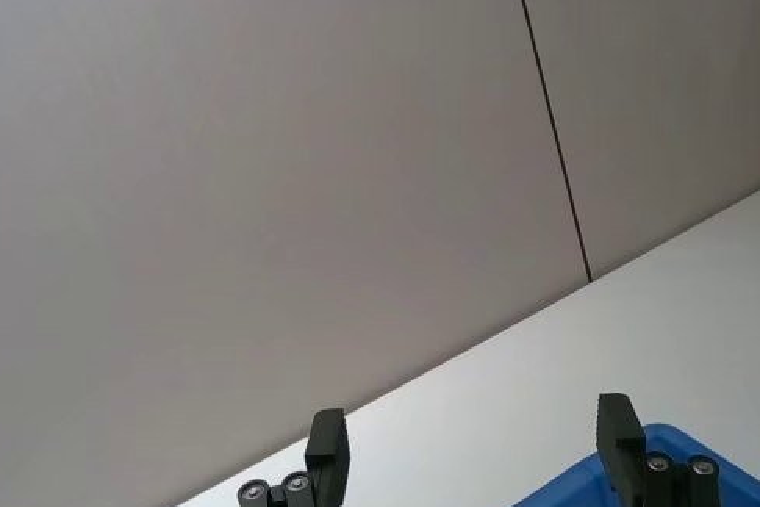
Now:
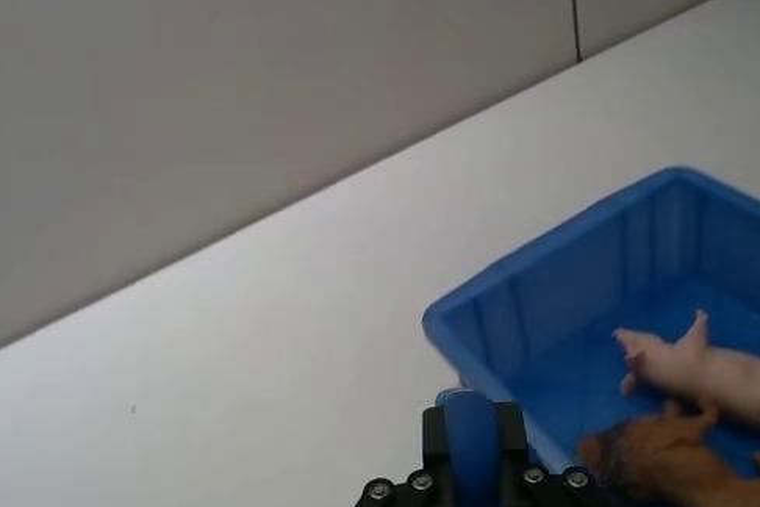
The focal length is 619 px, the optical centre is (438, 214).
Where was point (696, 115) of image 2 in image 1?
[703, 341]
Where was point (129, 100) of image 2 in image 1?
[144, 347]
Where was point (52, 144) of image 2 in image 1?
[68, 392]
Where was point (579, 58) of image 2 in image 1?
[589, 278]
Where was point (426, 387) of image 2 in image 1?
out of view
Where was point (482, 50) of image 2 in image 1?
[488, 278]
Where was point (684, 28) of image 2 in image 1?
[693, 244]
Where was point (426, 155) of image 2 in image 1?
[432, 386]
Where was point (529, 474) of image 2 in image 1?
on the gripper
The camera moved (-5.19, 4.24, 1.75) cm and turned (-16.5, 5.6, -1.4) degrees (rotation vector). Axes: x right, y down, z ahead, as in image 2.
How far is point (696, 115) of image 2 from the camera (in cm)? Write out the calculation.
In image 1: (703, 341)
Lens distortion: small
Without the rotation = (703, 341) rotated by (16.5, -5.6, 1.4) degrees = (629, 165)
Shift in x = 629 - 696 = -67 px
Pixels from centre = 629 - 438 = 191 px
Depth = (focal length × move right - pixels from centre × move ahead) / shift = (619 × (-5.19) - 191 × 1.75) / (-67) = (-3212.61 - 334.25) / (-67) = -3546.86 / (-67) = 52.9 cm
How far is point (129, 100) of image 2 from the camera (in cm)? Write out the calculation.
In image 1: (144, 347)
Lens distortion: small
Without the rotation = (144, 347) rotated by (16.5, -5.6, 1.4) degrees = (71, 161)
Shift in y = 161 - 100 = 61 px
Pixels from centre = 161 - 214 = -53 px
Depth = (focal length × move down - pixels from centre × move ahead) / shift = (619 × 4.24 - (-53) × 1.75) / 61 = (2624.56 - (-92.75)) / 61 = 2717.31 / 61 = 44.5 cm
